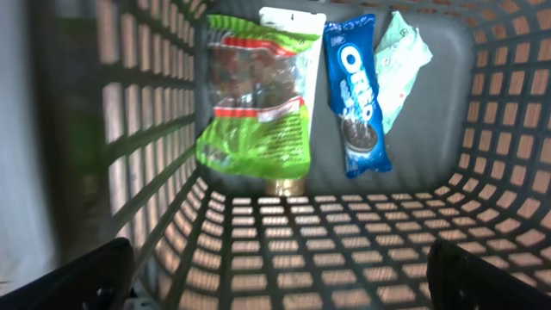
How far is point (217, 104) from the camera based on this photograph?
302 millimetres

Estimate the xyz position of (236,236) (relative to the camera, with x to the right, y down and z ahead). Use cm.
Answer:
(-3.8, 7.6, 26.5)

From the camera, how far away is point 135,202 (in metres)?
0.157

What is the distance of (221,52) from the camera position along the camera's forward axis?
28.2 cm

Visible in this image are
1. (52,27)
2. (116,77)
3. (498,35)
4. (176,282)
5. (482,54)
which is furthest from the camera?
(482,54)

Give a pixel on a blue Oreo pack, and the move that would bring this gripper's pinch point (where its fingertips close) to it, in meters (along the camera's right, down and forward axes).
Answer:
[357,95], offset (0.093, -0.103, 0.222)

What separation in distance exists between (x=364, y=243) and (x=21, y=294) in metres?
0.257

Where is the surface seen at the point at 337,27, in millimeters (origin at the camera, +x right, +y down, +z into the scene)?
(70, -151, 325)

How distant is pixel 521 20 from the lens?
1.017 ft

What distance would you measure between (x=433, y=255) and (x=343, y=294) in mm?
138

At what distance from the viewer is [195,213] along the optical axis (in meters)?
0.268

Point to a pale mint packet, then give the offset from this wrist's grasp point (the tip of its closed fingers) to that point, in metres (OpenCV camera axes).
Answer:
[404,60], offset (0.150, -0.145, 0.229)

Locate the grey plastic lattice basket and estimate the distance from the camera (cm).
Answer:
(504, 128), 33.4 cm

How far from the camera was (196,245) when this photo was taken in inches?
9.06

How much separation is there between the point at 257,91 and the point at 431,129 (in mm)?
263

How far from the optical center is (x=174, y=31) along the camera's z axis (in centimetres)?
22.5

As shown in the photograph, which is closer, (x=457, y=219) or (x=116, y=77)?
(x=116, y=77)

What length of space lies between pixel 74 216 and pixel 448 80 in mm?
436

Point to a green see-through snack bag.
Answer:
(255, 104)

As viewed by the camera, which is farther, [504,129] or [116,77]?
[504,129]

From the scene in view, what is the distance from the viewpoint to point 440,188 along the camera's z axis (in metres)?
0.390
